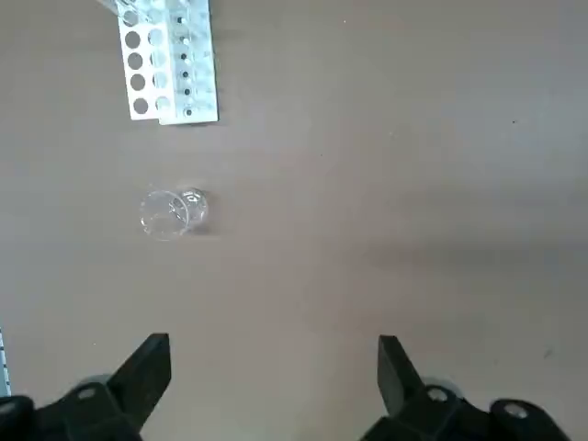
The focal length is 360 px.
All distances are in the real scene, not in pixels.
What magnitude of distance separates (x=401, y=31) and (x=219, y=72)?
0.292 m

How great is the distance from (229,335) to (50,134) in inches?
19.13

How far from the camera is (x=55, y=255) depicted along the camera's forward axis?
26.61 inches

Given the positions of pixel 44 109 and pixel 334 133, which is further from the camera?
pixel 44 109

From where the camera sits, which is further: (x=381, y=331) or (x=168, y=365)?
(x=381, y=331)

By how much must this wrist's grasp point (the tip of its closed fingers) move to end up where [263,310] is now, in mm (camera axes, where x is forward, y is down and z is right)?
(490, 102, -50)

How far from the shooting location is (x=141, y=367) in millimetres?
115

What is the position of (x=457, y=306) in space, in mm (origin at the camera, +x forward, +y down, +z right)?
(605, 138, 276)

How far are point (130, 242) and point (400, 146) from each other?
502 mm

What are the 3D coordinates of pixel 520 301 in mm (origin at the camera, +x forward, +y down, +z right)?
(592, 128, 377)

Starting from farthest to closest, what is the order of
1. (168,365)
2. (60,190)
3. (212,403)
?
(212,403)
(60,190)
(168,365)

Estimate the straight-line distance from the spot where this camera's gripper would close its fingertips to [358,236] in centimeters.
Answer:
46.2

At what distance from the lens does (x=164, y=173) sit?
24.47 inches

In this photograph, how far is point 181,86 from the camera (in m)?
0.587

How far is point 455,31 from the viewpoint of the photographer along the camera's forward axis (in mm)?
530

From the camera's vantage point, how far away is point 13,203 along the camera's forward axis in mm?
666

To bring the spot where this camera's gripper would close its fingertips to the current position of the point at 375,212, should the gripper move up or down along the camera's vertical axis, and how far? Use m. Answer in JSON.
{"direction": "up", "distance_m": 0.072}

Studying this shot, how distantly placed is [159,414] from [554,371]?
0.740m

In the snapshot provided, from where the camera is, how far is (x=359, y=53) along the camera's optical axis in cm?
55.1

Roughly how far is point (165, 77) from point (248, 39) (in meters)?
0.153

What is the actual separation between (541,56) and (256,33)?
1.414 feet

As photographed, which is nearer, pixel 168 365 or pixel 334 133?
pixel 168 365

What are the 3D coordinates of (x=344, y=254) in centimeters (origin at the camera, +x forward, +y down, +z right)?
(61.0, 4.9, 8.4)

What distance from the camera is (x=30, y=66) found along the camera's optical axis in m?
0.615

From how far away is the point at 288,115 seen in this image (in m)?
0.580

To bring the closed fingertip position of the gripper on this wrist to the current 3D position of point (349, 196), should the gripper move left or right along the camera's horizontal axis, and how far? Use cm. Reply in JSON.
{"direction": "right", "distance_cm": 9.8}

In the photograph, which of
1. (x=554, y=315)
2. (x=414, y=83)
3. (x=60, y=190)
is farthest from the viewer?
(x=60, y=190)
